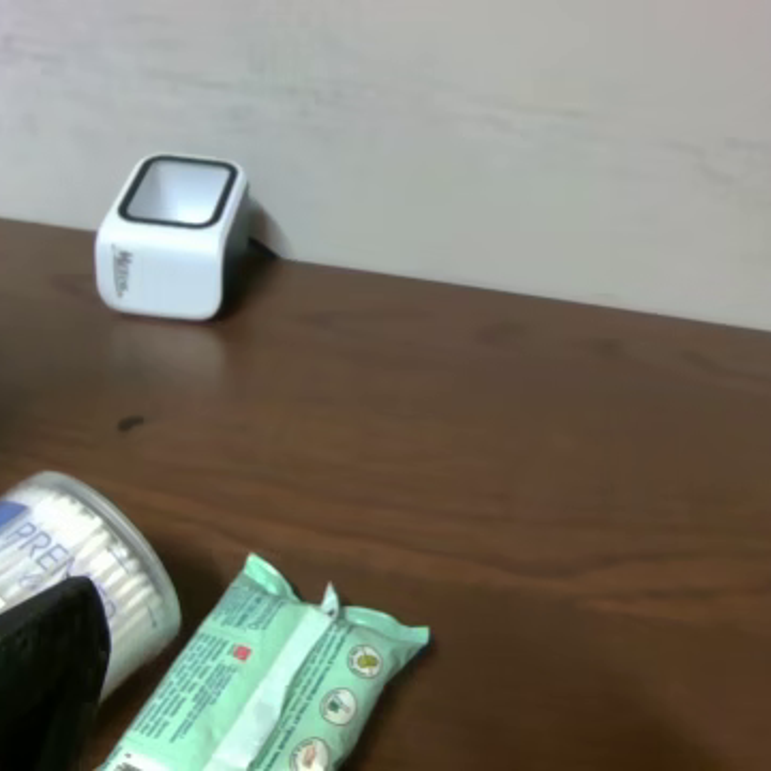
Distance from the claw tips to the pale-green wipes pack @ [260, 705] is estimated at 16.4 cm.
